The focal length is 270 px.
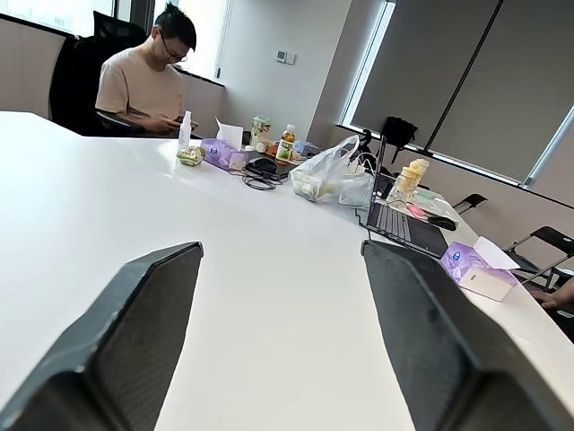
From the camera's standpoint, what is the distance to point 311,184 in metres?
0.798

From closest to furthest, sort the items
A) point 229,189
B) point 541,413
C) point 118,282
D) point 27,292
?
point 541,413
point 118,282
point 27,292
point 229,189

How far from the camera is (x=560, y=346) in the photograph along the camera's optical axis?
49.0 centimetres

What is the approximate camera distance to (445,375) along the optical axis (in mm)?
57

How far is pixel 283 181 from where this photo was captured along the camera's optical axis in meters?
0.891

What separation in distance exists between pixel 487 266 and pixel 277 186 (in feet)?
1.807

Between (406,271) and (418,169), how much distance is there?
111.3 centimetres

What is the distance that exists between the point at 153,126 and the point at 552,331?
150.6 cm

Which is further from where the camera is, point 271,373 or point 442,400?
point 271,373

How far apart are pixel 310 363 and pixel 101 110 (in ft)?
4.517

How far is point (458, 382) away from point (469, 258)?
63.3 cm

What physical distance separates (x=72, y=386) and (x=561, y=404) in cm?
8.3

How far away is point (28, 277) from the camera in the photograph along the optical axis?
276 millimetres

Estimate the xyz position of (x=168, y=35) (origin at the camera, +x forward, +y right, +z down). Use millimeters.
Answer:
(1151, -497, -830)

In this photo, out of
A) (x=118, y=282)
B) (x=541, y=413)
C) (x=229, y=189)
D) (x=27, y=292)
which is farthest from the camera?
(x=229, y=189)

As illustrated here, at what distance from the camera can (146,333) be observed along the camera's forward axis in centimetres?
6.5

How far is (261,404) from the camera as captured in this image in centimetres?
23.5

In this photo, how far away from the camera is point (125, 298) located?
0.204 ft

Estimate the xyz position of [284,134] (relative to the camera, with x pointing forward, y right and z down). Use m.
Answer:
(1.016, -0.004, -0.364)

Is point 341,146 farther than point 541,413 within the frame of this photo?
Yes

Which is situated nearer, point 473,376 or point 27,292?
point 473,376

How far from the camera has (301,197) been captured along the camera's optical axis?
795 millimetres

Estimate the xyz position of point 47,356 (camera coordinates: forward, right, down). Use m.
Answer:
(0.051, -0.045, 0.024)
